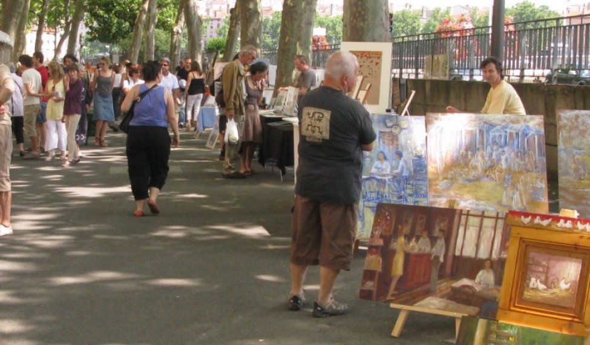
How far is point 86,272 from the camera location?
27.9ft

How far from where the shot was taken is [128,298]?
7586mm

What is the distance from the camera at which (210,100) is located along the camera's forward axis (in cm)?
2588

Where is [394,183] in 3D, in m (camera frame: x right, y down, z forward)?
(0.90, 0.10, 8.88)

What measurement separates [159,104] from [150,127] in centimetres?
28

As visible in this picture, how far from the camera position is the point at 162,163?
11.3 metres

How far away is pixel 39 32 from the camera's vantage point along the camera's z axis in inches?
2697

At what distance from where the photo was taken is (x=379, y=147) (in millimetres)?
8898

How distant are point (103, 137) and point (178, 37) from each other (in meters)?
25.4

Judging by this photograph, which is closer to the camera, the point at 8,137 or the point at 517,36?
the point at 8,137

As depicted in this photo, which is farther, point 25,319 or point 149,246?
point 149,246

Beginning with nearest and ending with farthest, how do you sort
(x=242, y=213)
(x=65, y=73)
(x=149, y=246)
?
(x=149, y=246) < (x=242, y=213) < (x=65, y=73)

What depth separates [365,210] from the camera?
915 centimetres

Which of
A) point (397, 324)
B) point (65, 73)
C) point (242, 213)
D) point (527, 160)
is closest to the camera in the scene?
point (397, 324)

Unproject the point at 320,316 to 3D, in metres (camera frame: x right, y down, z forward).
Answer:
(0.18, 1.03, 7.03)

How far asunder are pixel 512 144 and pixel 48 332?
3.82 metres

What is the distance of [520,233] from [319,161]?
1763 millimetres

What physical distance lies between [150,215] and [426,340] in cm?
581

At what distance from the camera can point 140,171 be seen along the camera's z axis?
11203mm

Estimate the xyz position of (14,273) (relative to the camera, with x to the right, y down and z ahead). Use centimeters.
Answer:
(-240, 87, 841)

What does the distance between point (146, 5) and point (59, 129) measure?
104ft

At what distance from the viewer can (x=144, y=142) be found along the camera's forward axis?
11.1m

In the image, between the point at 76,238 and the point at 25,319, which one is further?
the point at 76,238
